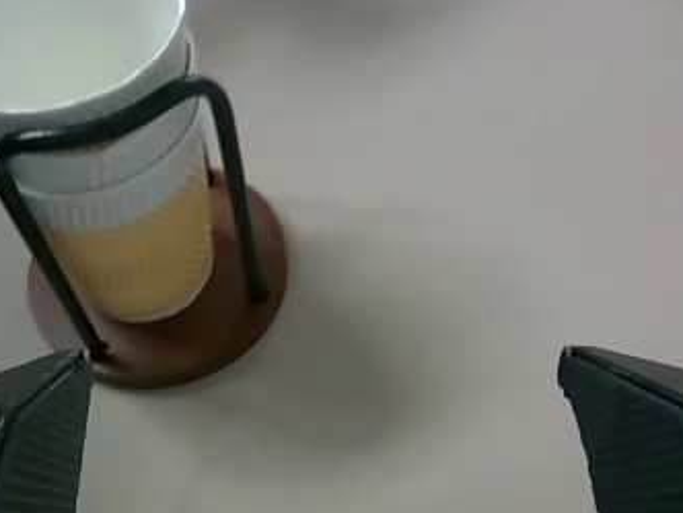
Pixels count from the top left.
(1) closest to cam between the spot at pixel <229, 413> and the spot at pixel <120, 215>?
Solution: the spot at pixel <120, 215>
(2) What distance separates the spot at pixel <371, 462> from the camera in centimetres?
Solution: 28.0 cm
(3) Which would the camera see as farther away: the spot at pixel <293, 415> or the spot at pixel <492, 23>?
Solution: the spot at pixel <492, 23>
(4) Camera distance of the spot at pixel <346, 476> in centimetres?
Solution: 27.7 cm
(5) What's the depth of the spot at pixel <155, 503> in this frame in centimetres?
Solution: 27.2 cm
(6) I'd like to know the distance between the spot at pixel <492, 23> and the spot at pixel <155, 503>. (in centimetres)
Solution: 28.0 cm
